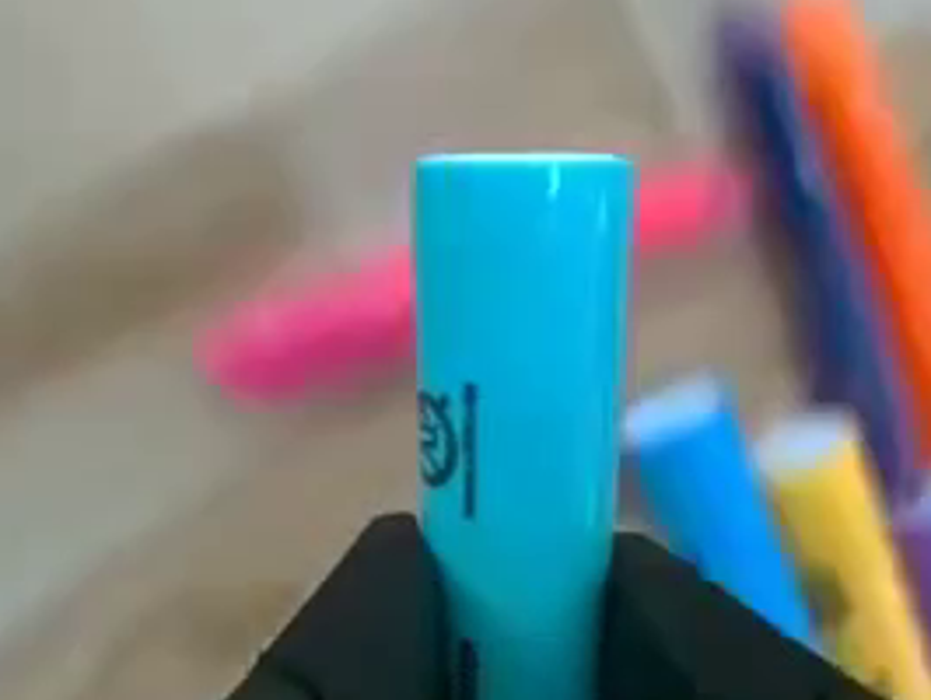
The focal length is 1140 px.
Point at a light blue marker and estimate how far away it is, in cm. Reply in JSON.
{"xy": [708, 509], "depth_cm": 17.4}
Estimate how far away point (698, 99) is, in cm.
17.7
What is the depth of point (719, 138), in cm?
17.9
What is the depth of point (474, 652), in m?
0.09
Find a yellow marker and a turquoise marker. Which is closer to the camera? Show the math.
Yellow marker: pixel (817, 470), depth ~ 18.0 cm
Turquoise marker: pixel (523, 215), depth ~ 8.7 cm
Comparison: 8.7 < 18.0
Closer: turquoise marker
